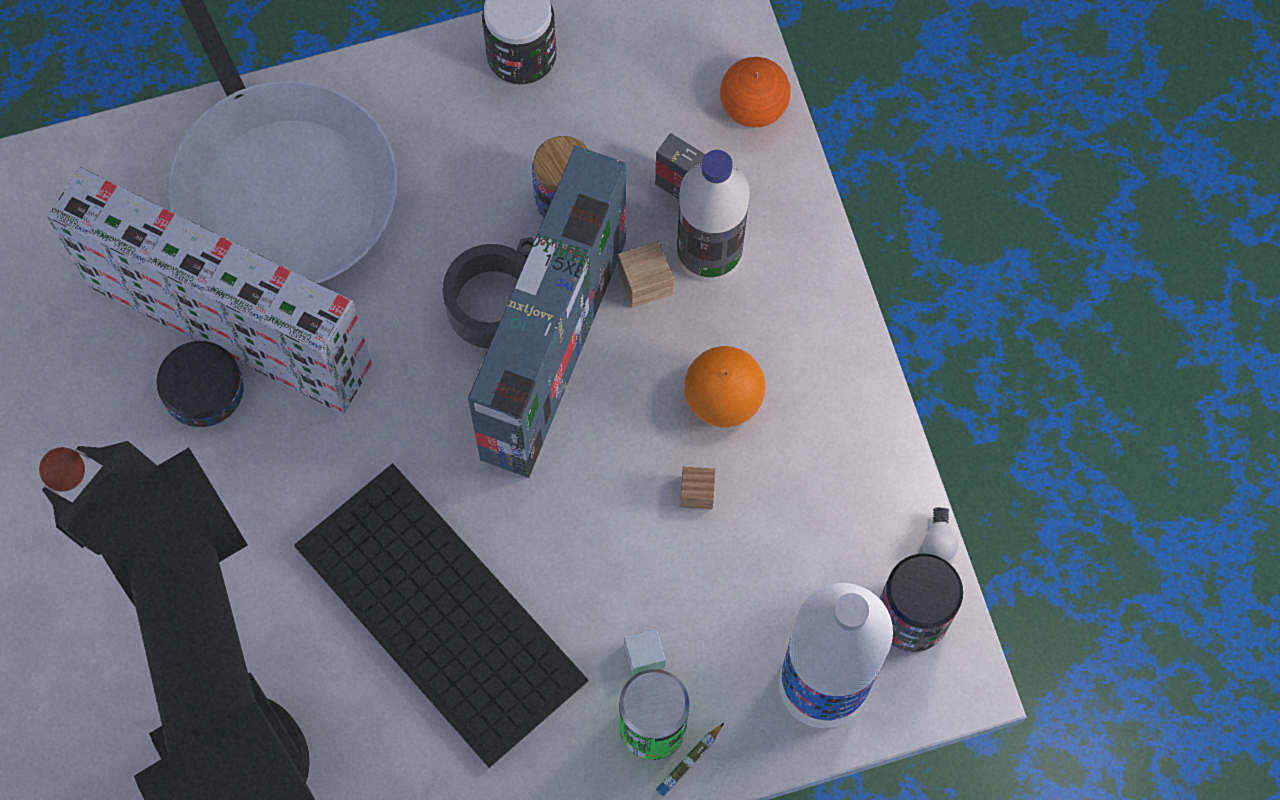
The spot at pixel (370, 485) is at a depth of 235 centimetres.
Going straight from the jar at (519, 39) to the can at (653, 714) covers 73 centimetres.
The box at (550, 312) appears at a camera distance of 221 centimetres.
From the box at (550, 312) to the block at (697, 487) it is 25 centimetres.
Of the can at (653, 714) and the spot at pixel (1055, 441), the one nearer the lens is the can at (653, 714).
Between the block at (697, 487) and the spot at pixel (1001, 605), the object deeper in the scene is the spot at pixel (1001, 605).
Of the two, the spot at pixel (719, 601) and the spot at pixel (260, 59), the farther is the spot at pixel (260, 59).
